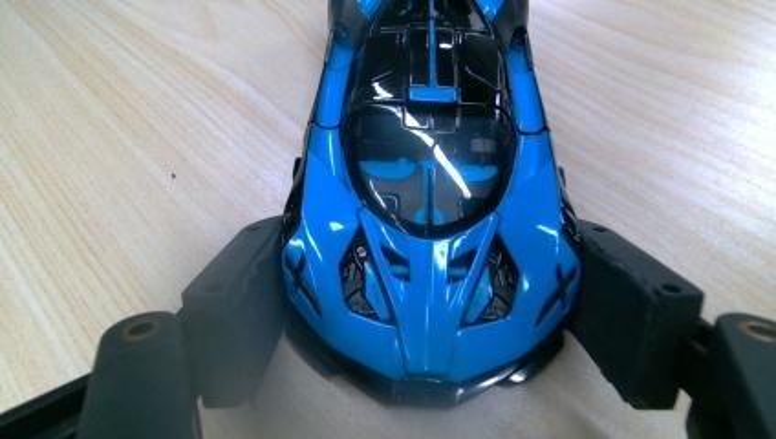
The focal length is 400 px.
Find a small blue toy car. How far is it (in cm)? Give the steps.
Pixel: (432, 269)
Edge pixels: (288, 202), (568, 202)
Span in the image = 568 - 288 = 280 px
Actual span: about 5.7 cm
Depth = focal length * actual span / span in the image = 400 * 5.7 / 280 = 8.1 cm
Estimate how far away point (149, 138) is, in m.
0.13
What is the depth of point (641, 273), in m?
0.07
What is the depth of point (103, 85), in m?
0.15
